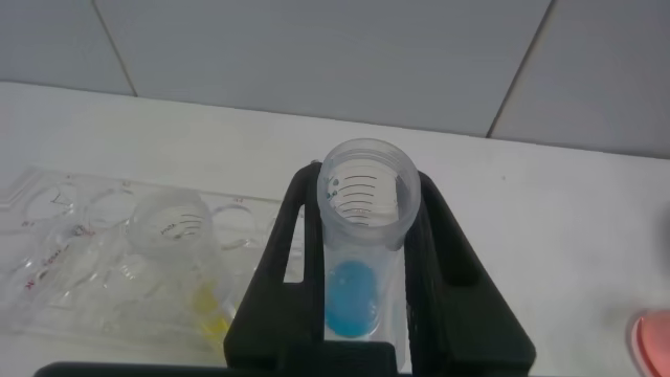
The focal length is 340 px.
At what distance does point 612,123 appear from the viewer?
330mm

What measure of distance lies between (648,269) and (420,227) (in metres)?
0.28

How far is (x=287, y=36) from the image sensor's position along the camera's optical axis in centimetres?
31.4

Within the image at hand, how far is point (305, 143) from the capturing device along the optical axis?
0.35 meters

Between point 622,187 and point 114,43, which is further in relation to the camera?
point 114,43

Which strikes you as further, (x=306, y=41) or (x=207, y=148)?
(x=207, y=148)

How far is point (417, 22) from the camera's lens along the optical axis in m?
0.29

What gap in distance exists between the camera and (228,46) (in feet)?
1.08

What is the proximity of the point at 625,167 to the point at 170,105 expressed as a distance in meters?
0.49

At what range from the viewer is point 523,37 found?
284mm

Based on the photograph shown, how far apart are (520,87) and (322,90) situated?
0.19 meters

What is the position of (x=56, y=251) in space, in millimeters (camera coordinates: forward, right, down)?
(263, -216, 47)

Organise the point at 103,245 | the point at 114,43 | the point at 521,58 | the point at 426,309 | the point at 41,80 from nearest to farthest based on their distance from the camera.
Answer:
the point at 426,309
the point at 103,245
the point at 521,58
the point at 114,43
the point at 41,80

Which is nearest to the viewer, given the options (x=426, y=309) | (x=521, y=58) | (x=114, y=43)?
(x=426, y=309)

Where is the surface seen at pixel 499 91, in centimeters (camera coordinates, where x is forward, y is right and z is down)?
(32.4, 16.0, -9.6)

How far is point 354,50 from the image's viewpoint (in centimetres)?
31.5

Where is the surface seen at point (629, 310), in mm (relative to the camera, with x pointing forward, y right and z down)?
(239, 211, 84)

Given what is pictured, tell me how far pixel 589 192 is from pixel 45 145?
53.9 centimetres

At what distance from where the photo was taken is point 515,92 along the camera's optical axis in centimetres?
32.2

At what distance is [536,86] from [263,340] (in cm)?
34.4

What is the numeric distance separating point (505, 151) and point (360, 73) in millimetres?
169

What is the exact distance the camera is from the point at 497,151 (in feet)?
1.15

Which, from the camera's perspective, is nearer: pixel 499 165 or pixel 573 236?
pixel 573 236
